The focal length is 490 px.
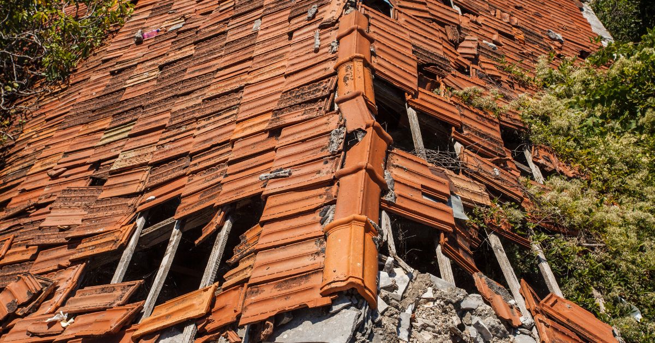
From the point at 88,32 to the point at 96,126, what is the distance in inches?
123

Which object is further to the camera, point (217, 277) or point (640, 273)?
point (217, 277)

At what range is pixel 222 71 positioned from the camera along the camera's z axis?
6.30 metres

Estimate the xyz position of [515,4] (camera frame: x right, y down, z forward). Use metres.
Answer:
(3.40, -3.01, 8.91)

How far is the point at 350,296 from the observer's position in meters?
3.14

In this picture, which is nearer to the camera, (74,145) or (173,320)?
(173,320)

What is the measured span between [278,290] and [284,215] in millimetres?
704

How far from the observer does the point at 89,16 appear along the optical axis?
30.8 feet

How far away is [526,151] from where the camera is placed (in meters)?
5.83

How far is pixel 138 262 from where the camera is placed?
6113 mm

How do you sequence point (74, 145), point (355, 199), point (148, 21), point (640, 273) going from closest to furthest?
point (355, 199)
point (640, 273)
point (74, 145)
point (148, 21)

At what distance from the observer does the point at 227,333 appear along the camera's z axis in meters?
3.60

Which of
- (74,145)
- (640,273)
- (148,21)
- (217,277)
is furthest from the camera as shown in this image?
(148,21)

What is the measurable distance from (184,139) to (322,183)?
7.81 feet

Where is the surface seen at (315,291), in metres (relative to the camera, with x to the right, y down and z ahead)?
(-0.08, 0.78, 3.21)

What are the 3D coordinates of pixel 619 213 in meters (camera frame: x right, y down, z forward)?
(2.96, 0.43, 5.00)

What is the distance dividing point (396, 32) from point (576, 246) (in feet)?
10.2

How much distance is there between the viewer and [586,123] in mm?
6047

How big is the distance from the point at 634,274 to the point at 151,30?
25.3 ft

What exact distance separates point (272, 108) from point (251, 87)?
27.5 inches

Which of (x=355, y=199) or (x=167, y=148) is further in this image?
(x=167, y=148)

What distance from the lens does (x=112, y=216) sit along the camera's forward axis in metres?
5.38

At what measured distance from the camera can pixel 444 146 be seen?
19.3 feet
